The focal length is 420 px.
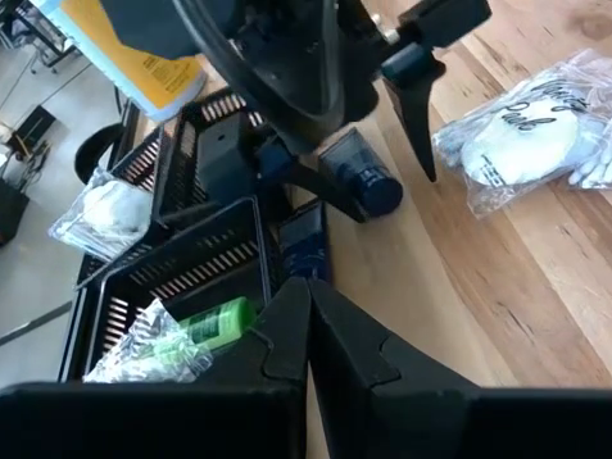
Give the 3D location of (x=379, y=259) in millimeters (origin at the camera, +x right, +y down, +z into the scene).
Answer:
(48, 20, 280)

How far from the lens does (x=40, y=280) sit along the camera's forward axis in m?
2.44

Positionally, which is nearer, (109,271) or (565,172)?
(565,172)

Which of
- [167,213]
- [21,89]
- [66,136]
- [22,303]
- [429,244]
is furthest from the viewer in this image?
[21,89]

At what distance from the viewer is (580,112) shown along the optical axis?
24.0cm

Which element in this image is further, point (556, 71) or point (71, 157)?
point (71, 157)

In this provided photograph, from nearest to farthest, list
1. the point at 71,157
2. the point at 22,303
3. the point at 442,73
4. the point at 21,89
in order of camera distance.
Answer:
1. the point at 442,73
2. the point at 22,303
3. the point at 71,157
4. the point at 21,89

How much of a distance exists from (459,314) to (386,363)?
0.19 meters

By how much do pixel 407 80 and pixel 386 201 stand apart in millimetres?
82

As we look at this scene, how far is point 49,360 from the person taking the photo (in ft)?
6.28

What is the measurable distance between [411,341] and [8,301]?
3045 mm

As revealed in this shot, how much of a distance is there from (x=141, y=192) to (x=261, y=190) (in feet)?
0.66

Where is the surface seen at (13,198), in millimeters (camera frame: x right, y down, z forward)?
(-2379, -257, 3164)

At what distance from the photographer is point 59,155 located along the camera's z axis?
3.51m

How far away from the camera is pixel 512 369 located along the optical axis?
20.9 centimetres

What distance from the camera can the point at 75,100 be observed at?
4130 mm

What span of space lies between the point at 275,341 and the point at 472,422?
0.128ft

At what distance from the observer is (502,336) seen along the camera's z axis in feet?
0.72

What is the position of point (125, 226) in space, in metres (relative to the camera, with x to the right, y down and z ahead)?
(-0.177, -0.003, 0.391)

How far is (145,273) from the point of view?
1.094ft

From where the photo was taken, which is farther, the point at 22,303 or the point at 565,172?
the point at 22,303

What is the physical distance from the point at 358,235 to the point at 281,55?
0.453 ft

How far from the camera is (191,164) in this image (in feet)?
1.31
